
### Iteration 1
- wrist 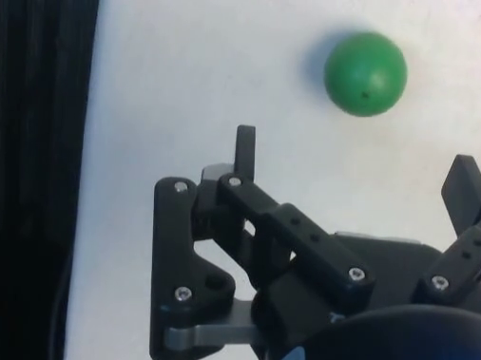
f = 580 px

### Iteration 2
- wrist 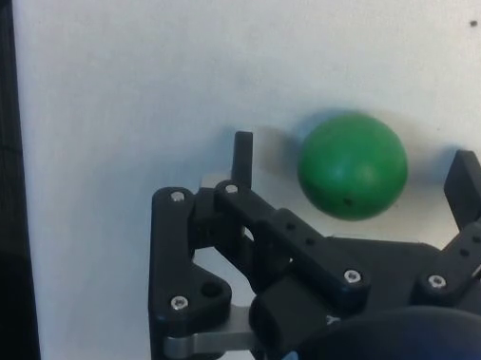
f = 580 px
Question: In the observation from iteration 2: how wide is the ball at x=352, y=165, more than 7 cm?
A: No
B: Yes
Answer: A

